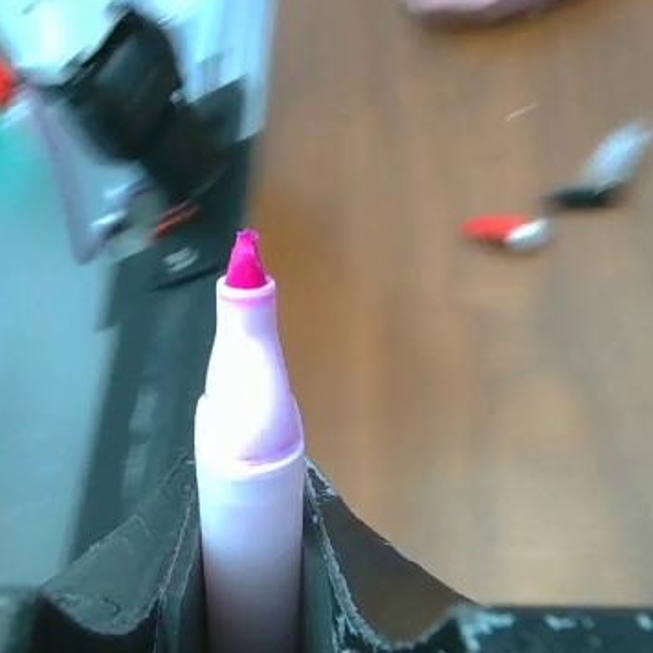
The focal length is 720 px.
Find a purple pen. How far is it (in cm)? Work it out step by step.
Location: (252, 466)
Edge pixels: (200, 520), (301, 520)
Span in the image = 301 - 200 = 101 px
True span ≈ 1.4 cm
Depth = focal length × true span / span in the image = 720 × 1.4 / 101 = 10.0 cm
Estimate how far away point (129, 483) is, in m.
0.459
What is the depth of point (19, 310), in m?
0.642
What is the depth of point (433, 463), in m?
0.352
